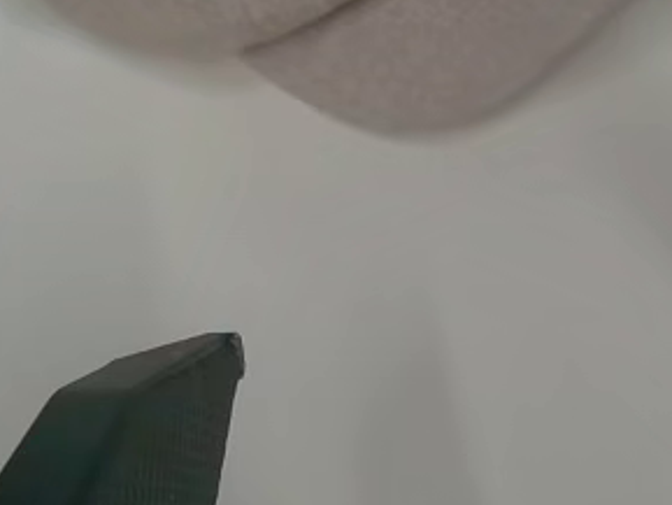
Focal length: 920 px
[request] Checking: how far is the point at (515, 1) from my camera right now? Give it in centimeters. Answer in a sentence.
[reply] The range from the camera to the point at (515, 1) is 22 cm.
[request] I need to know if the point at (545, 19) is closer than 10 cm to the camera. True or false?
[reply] false
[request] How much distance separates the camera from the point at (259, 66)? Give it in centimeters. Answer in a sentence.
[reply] From the viewpoint of this photo, the point at (259, 66) is 24 cm away.
